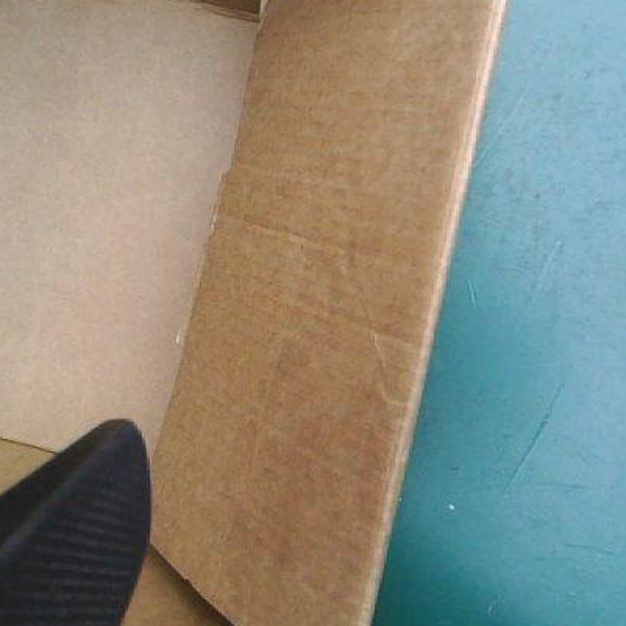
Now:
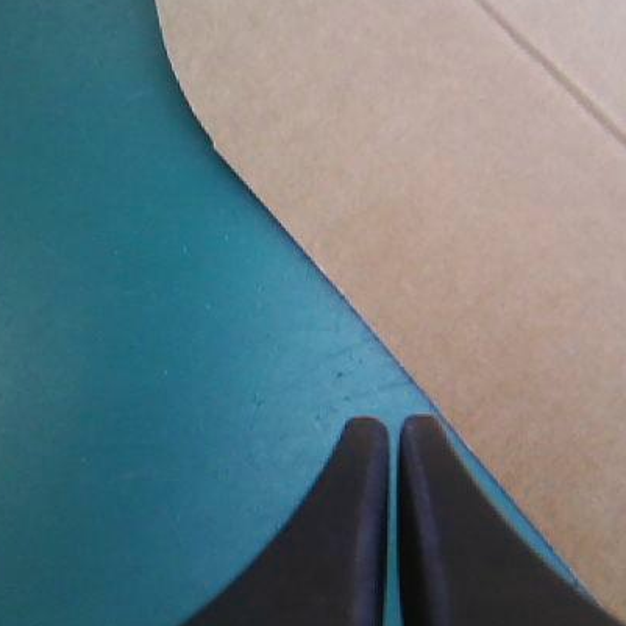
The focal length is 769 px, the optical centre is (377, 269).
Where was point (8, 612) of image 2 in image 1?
out of view
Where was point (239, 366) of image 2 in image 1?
out of view
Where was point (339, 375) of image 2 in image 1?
out of view
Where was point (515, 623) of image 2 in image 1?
on the gripper
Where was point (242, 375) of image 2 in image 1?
out of view
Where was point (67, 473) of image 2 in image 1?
out of view
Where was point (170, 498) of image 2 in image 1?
out of view
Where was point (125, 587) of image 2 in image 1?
out of view
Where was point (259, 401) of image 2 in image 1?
out of view
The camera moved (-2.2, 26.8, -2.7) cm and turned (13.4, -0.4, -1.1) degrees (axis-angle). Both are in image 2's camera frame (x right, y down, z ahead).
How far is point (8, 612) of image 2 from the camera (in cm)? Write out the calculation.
Match in image 1: out of view, so can't triangulate
Depth ≈ 23.6 cm
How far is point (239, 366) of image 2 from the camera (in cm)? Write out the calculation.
Match in image 1: out of view, so can't triangulate
Depth ≈ 25.0 cm
